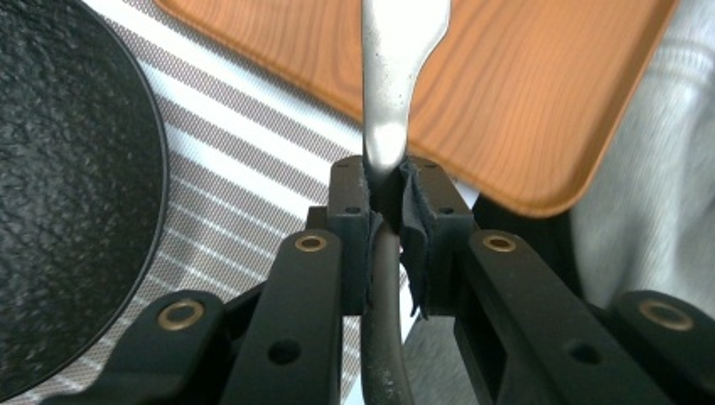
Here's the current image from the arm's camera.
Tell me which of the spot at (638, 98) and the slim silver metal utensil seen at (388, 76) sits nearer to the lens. the slim silver metal utensil seen at (388, 76)
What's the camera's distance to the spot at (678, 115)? 23.1 cm
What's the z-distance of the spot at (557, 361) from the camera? 4.8 cm
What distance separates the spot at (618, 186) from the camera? 24.0 cm
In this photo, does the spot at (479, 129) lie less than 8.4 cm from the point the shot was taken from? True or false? false
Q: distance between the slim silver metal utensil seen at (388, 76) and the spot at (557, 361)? 6.9 cm
